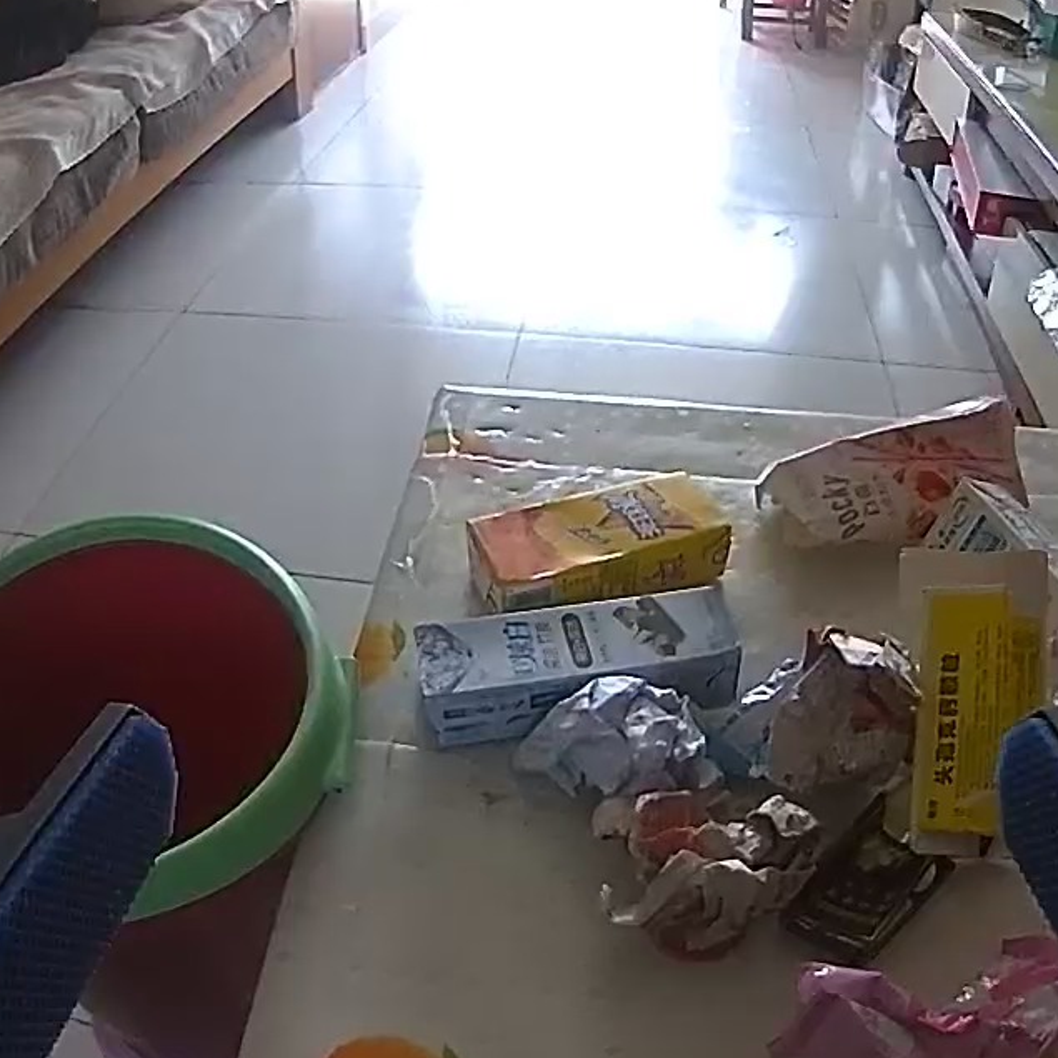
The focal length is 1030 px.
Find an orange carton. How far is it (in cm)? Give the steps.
Position in the image: (597, 540)
Edges: (473, 559), (732, 524)
Span in pixels = sqrt((732 - 473)^2 + (559 - 524)^2) = 261 px
Physical span: about 13.9 cm
Distance = focal length * physical span / span in pixels = 1030 * 13.9 / 261 = 54.9 cm
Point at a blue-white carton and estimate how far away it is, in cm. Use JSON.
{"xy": [580, 657], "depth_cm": 46.4}
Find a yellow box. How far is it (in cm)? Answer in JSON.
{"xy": [980, 715], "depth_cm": 39.7}
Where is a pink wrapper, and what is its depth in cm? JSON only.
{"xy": [922, 1023], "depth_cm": 30.4}
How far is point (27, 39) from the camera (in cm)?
158.4
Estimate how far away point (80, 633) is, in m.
0.53
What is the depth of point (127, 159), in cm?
158.6
